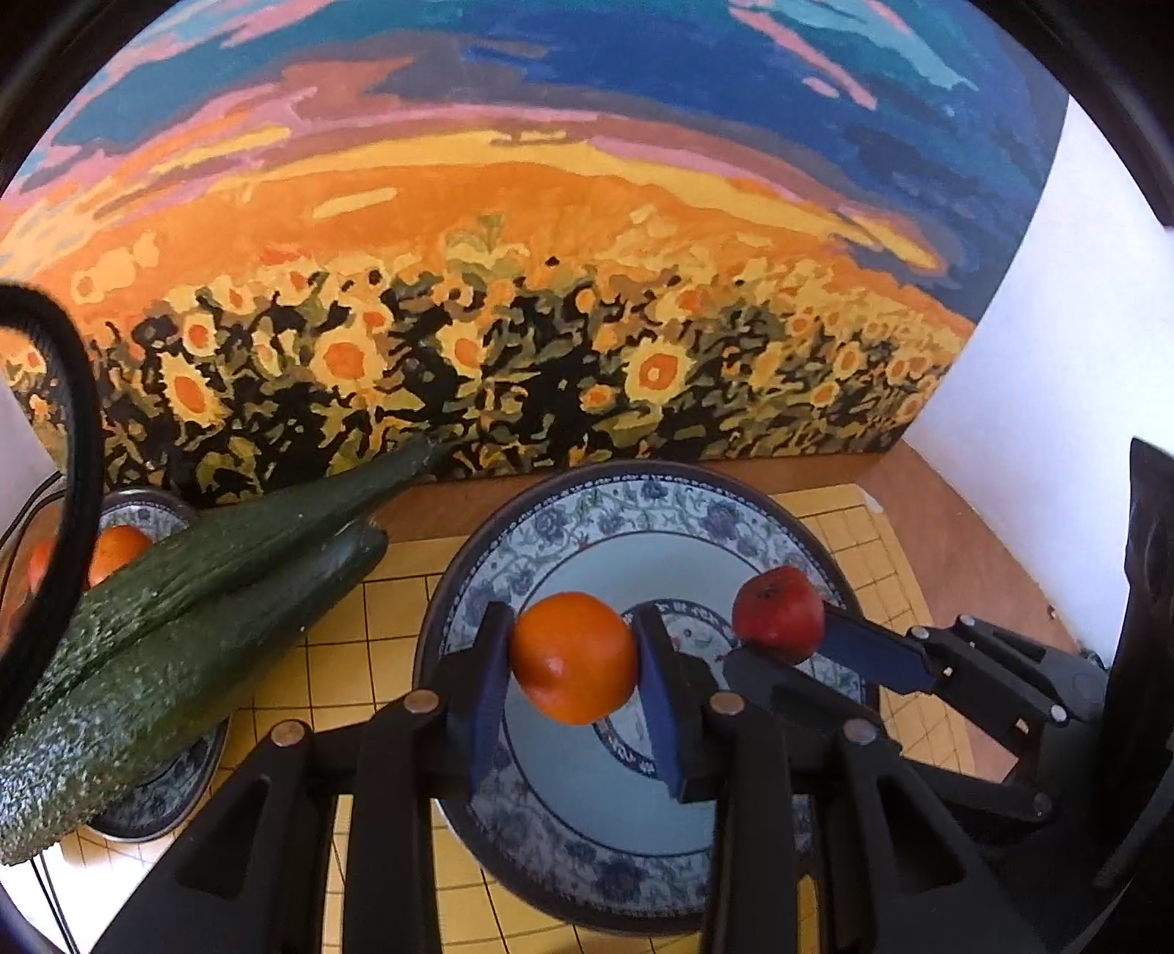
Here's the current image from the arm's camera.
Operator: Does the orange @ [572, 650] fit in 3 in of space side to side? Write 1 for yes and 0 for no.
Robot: 1
